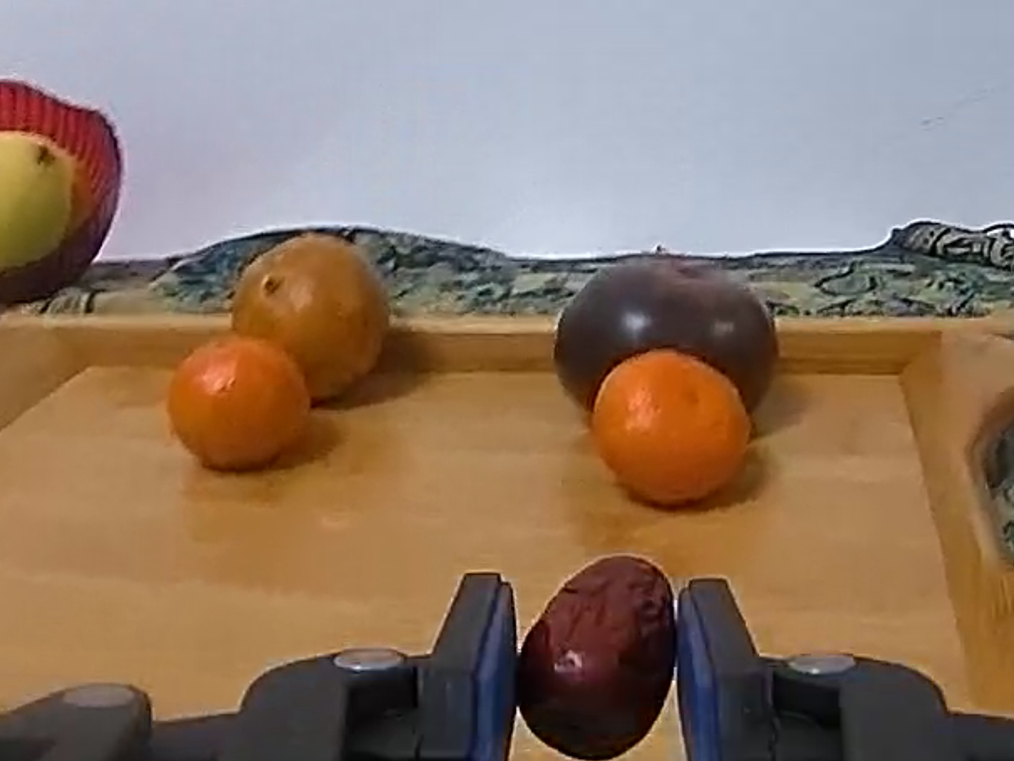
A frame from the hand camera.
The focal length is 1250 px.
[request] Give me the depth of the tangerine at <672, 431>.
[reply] 31.3 centimeters.
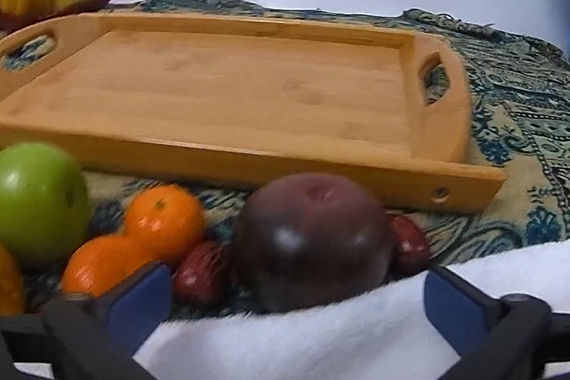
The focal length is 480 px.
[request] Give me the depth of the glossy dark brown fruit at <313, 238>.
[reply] 17.2 centimeters.
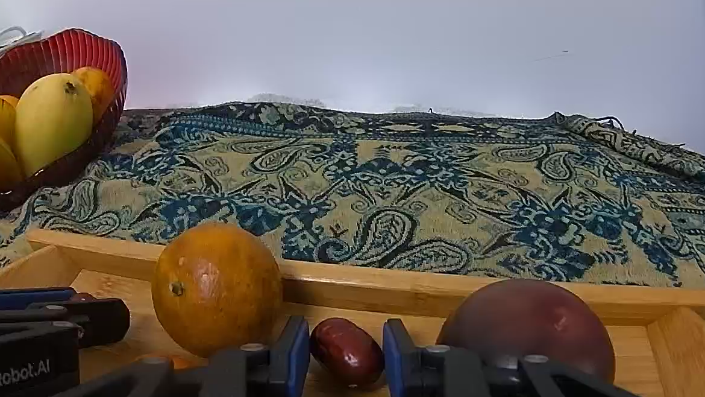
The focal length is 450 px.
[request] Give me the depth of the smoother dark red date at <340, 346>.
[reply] 13.4 centimeters.
